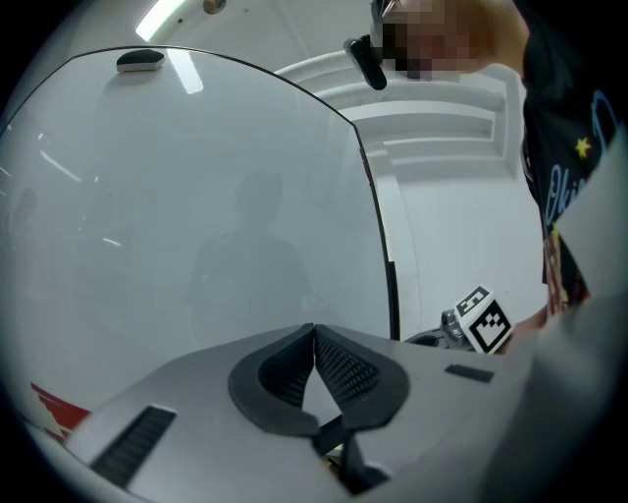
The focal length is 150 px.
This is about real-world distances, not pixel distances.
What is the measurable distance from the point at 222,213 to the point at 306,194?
0.15 m

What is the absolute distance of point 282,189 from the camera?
0.23 m

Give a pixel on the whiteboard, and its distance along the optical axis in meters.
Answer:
(197, 197), 0.151 meters

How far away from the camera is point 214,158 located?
0.17 m

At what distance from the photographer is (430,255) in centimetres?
61.1

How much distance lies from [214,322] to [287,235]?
0.15m

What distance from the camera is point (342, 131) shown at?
42.3 cm

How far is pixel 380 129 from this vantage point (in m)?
0.77

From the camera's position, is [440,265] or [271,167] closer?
[271,167]

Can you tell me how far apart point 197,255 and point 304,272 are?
146 millimetres

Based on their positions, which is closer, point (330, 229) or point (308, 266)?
point (308, 266)

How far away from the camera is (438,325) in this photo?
53.6 cm

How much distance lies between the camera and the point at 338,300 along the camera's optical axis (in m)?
0.25

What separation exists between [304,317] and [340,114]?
2.287 feet

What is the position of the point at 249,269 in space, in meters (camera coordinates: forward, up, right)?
(0.177, -0.023, -0.081)

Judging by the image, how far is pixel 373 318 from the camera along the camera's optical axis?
307mm

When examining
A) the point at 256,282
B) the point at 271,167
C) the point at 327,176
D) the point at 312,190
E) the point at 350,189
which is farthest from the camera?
the point at 350,189

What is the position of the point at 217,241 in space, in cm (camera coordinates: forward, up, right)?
(16.0, 1.2, -11.6)
